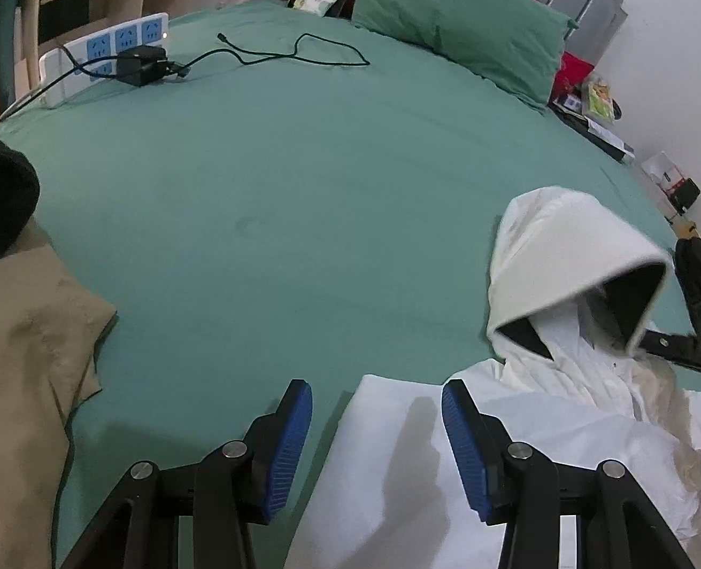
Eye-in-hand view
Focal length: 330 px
In this image, the point at (x=496, y=60) is behind the point at (x=435, y=217) by roughly 42 cm.
The distance between the lens and the point at (x=269, y=334) is 15 cm.
In camera coordinates, the point at (x=408, y=411) has a depth of 14 cm.
Of the point at (x=443, y=205) and the point at (x=143, y=283), nearest the camera position is the point at (x=143, y=283).
The actual distance between the point at (x=404, y=565) and the point at (x=408, y=411) is close to 7 cm.
The point at (x=404, y=565) lies at roughly 9 cm from the camera.
The actual distance between the point at (x=435, y=217) and the point at (x=269, y=334) is close to 15 cm.
